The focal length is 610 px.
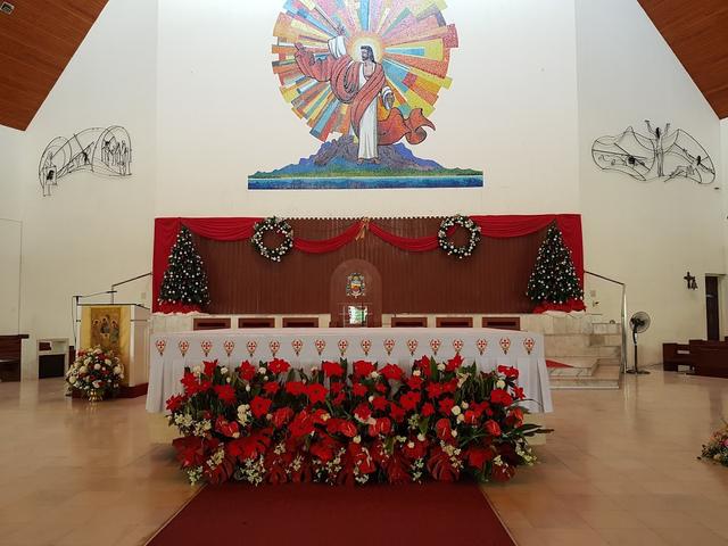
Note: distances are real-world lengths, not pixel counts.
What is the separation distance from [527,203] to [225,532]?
11.1m

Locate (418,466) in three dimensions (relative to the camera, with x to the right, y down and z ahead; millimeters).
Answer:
(381, 1369, 4332)

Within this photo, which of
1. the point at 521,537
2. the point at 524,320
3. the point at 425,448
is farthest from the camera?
the point at 524,320

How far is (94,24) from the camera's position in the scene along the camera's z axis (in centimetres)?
1351

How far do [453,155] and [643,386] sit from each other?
604cm

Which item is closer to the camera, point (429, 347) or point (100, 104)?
point (429, 347)

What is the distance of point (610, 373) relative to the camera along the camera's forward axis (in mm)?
10492

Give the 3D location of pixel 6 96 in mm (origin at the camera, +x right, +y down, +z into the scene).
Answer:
(-7484, -3700, 12836)

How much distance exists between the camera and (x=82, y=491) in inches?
164

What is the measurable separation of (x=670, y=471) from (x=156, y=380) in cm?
409

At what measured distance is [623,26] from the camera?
44.0 feet

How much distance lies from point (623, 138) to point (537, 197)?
2355mm

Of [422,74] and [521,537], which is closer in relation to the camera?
[521,537]

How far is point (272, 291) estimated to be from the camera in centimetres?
1327

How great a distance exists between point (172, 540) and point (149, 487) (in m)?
1.15

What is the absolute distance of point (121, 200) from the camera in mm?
13570

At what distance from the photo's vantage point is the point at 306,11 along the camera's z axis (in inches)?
534

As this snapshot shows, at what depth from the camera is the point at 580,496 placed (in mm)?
4043

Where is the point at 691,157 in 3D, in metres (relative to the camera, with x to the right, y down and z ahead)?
(7.20, -2.54, 13.52)

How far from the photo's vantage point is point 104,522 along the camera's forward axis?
3.55m

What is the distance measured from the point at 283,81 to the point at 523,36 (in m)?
5.31

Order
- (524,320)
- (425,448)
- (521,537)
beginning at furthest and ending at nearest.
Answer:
(524,320)
(425,448)
(521,537)
